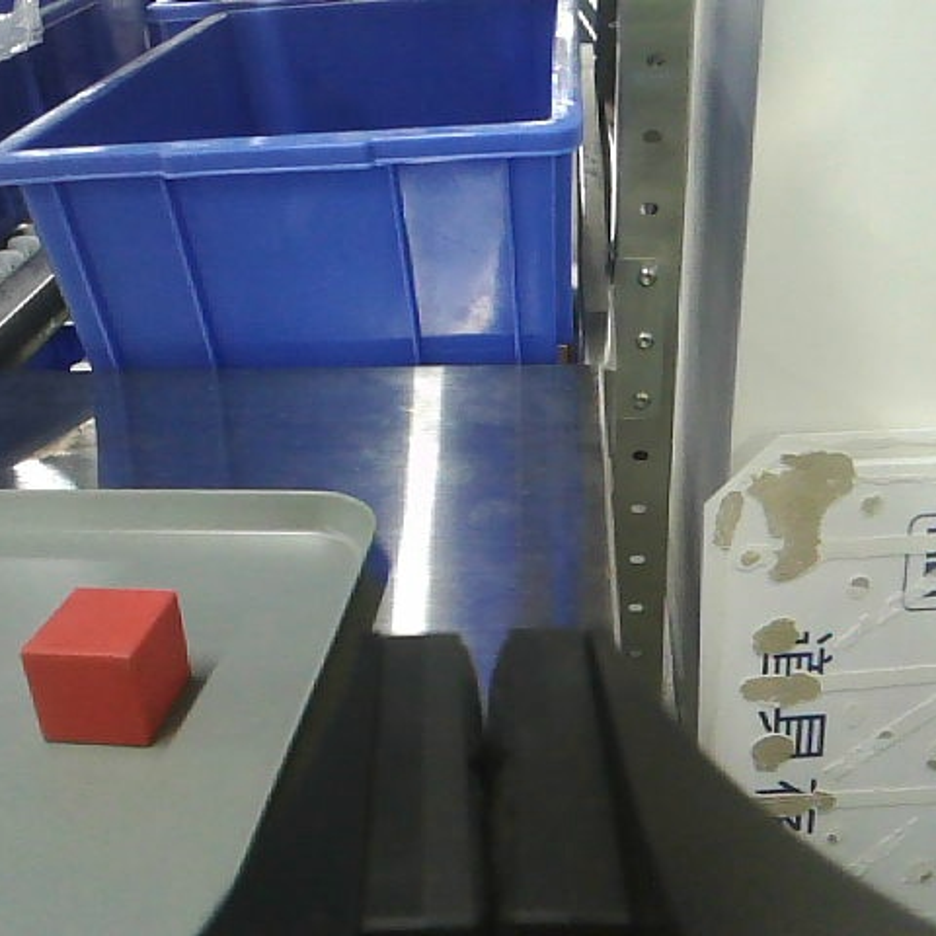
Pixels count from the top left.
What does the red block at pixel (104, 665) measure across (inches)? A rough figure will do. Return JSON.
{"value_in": 2}

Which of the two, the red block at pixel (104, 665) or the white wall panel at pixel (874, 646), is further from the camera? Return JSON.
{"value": "white wall panel"}

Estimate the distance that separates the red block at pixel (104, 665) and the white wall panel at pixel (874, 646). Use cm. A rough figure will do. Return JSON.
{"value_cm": 78}

